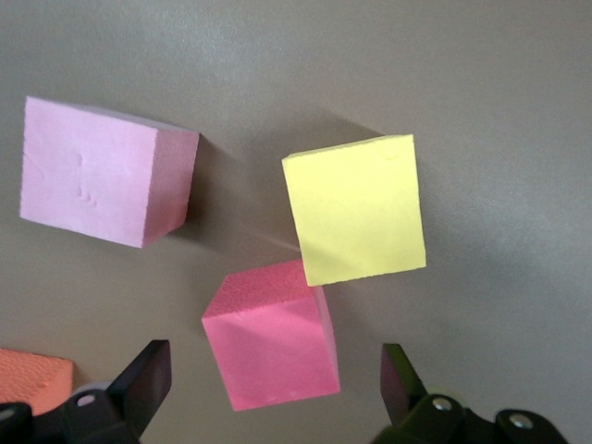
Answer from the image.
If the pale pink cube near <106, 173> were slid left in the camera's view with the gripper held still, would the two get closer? No
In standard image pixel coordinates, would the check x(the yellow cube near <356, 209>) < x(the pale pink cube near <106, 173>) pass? No
